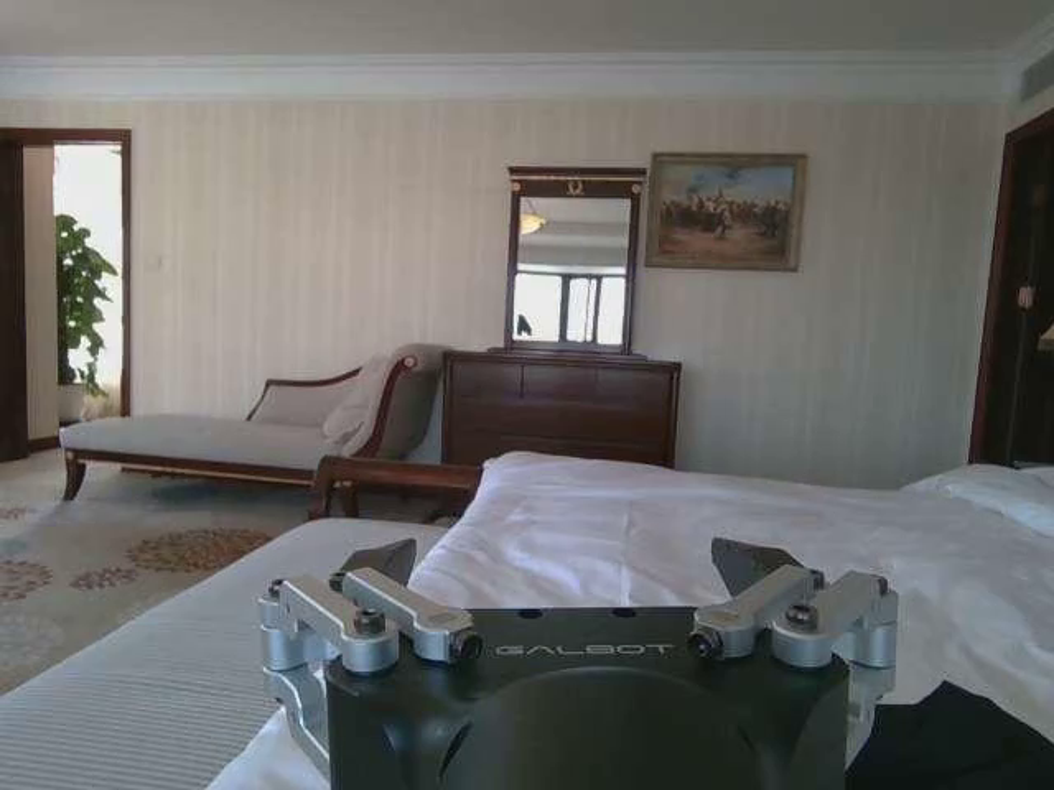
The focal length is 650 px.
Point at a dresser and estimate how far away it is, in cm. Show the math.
Location: (562, 407)
Edges: (443, 406), (677, 408)
Apparent size = sqrt((677 - 443)**2 + (408 - 406)**2) = 234 px
True size ~ 113.7 cm
Distance = focal length * true size / apparent size = 650 * 113.7 / 234 = 315.8 cm
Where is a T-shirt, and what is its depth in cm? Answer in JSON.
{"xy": [954, 741], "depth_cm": 39.4}
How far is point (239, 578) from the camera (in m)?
1.24
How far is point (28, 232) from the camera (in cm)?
408.9
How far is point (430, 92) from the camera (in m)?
3.59
